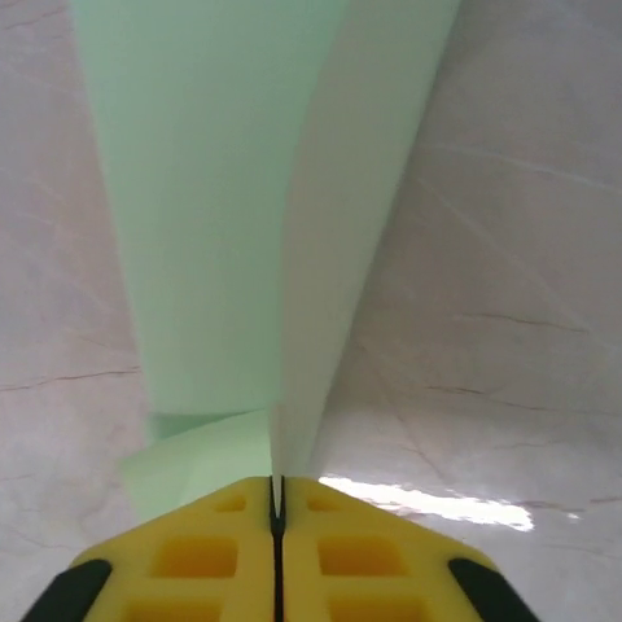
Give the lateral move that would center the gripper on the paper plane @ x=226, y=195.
0.5 in left
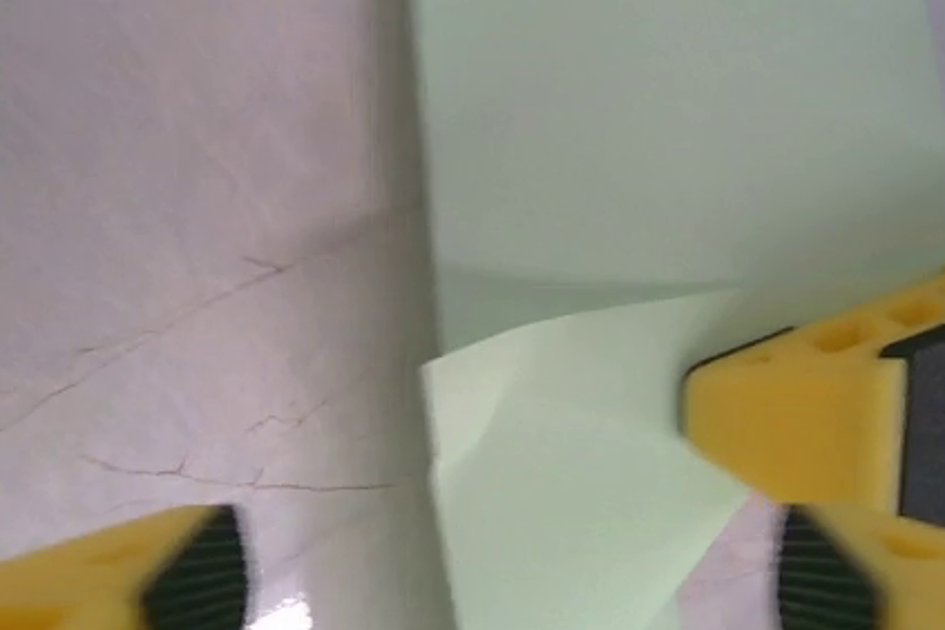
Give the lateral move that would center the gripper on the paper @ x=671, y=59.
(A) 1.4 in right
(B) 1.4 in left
(A) 1.4 in right
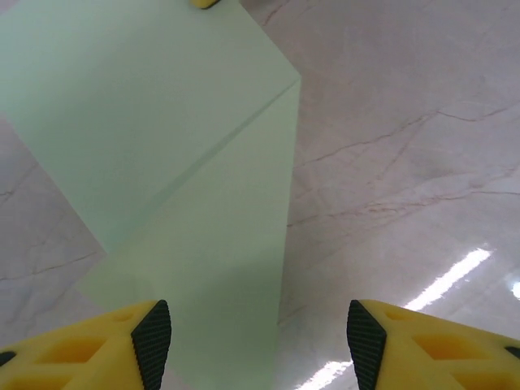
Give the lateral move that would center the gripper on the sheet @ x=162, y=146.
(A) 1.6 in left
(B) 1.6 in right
(A) 1.6 in left
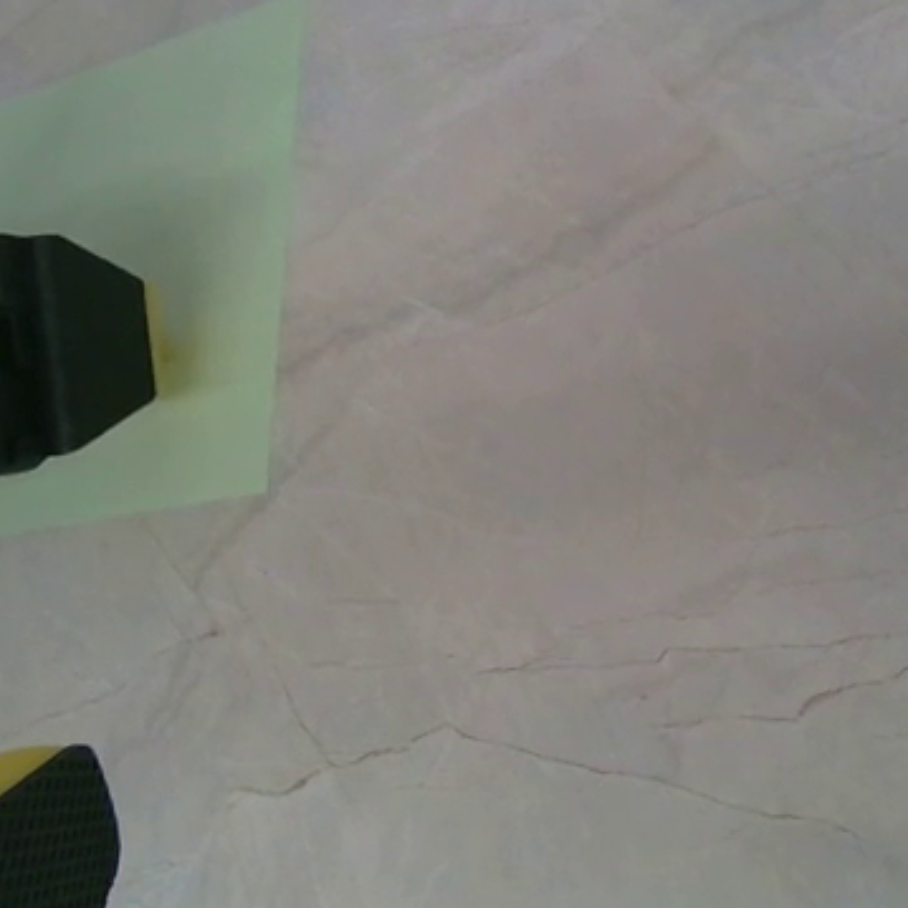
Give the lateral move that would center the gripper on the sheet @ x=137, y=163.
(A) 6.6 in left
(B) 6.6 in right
(A) 6.6 in left
